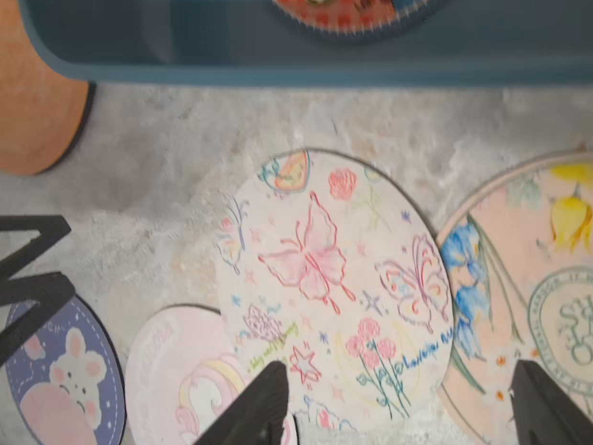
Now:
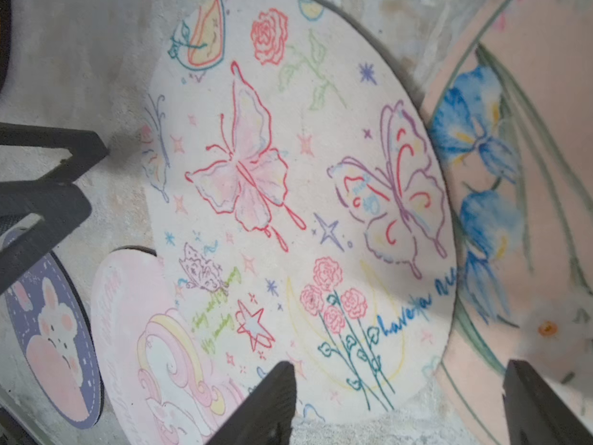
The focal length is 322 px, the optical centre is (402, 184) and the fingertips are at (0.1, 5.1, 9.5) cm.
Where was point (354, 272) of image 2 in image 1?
[388, 329]
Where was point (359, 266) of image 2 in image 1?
[392, 325]
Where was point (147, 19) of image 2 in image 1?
[240, 149]
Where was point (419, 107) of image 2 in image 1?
[435, 238]
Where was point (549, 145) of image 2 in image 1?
[502, 267]
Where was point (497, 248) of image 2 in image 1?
[475, 317]
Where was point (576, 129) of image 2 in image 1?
[514, 261]
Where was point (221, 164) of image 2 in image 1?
[293, 253]
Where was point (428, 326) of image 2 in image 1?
[435, 362]
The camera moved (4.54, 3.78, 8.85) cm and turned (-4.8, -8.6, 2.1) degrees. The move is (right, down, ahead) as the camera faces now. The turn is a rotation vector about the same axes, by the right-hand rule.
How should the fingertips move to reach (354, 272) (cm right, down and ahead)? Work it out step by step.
Same point in image 1: (388, 329)
Lens distortion: small
With the camera's turn undone = (388, 329) rotated by (4.8, 8.6, -2.1) degrees = (441, 298)
Shift in x = 441 - 354 = 87 px
Pixels from centre = 441 - 402 = 39 px
Depth = (focal length * move right - pixels from centre * move ahead) / shift = (322 * 4.54 - 39 * 8.85) / 87 = (1461.88 - 345.15) / 87 = 1116.73 / 87 = 12.8 cm
Right of the camera ~ -2.0 cm
Down from the camera ~ 3.3 cm
Offset = (right, down, depth) - fingertips = (-2.0, 3.3, 12.8) - (0.1, 5.1, 9.5) = (-2.1, -1.8, 3.3) cm
Between the fingers? no
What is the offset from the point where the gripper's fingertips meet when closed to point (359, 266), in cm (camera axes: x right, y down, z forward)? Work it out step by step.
Same point in image 1: (392, 325)
Lens distortion: small
With the camera's turn undone = (392, 325) rotated by (4.8, 8.6, -2.1) degrees = (445, 294)
Shift in x = 445 - 359 = 86 px
Pixels from centre = 445 - 402 = 43 px
Depth = (focal length * move right - pixels from centre * move ahead) / shift = (322 * 4.54 - 43 * 8.85) / 86 = (1461.88 - 380.55) / 86 = 1081.33 / 86 = 12.6 cm
Right of the camera ~ -1.7 cm
Down from the camera ~ 3.0 cm
Offset = (right, down, depth) - fingertips = (-1.7, 3.0, 12.6) - (0.1, 5.1, 9.5) = (-1.8, -2.1, 3.1) cm
Between the fingers? no
